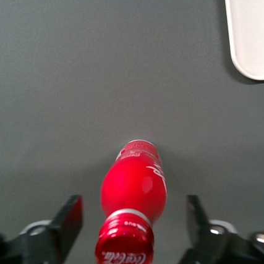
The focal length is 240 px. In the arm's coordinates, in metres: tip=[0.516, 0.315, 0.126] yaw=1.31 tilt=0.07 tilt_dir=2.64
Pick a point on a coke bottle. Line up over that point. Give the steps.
Coke bottle: pixel (133, 201)
Going straight down, the gripper lands at: (131, 203)
Error right in the image ≈ 0.001 m
Error up in the image ≈ 0.007 m
Image right, in the arm's axes = (cos(yaw), sin(yaw)) = (cos(1.31), sin(1.31)) = (0.258, 0.966)
Image up, in the arm's axes = (-sin(yaw), cos(yaw)) = (-0.966, 0.258)
Move = error right · image right + error up · image up = 0.001 · (0.258, 0.966) + 0.007 · (-0.966, 0.258) = (-0.007, 0.003) m
Target = tip + move = (0.516, 0.315) + (-0.007, 0.003) = (0.509, 0.318) m
Distance to move = √((-0.007)² + 0.003²) = 0.008 m
Lined up before the move (within 0.02 m)? 0.008 < 0.02, so yes
